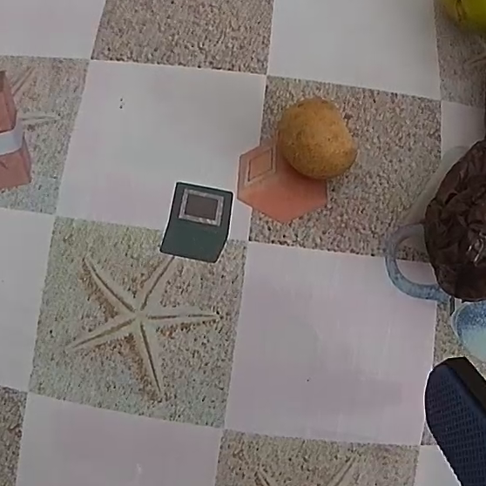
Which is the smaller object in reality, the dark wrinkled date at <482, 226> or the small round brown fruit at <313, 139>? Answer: The small round brown fruit
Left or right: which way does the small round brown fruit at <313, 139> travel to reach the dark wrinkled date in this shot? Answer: Right
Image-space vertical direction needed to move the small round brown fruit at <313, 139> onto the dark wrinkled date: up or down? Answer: Down
